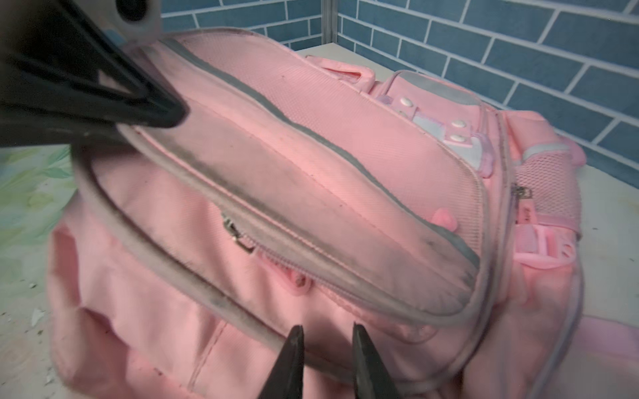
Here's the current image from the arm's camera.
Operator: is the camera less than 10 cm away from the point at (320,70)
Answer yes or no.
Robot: no
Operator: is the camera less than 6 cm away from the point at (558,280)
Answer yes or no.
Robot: no
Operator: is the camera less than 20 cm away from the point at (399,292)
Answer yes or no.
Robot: yes
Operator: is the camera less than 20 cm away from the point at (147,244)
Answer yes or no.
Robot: yes
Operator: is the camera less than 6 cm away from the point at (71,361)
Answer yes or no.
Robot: no
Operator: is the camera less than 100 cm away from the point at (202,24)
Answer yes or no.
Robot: yes
